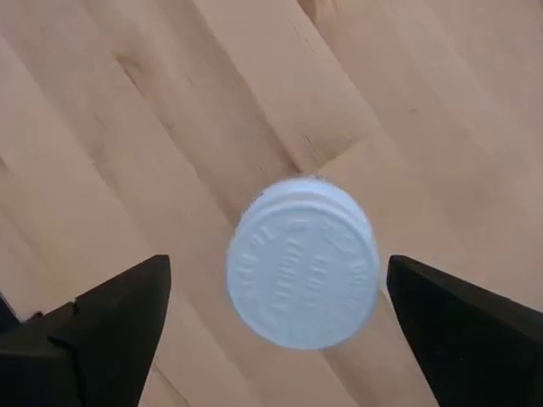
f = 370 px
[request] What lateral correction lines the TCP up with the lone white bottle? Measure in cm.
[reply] 0.4 to the right
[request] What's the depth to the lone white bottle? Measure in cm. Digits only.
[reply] 9.6
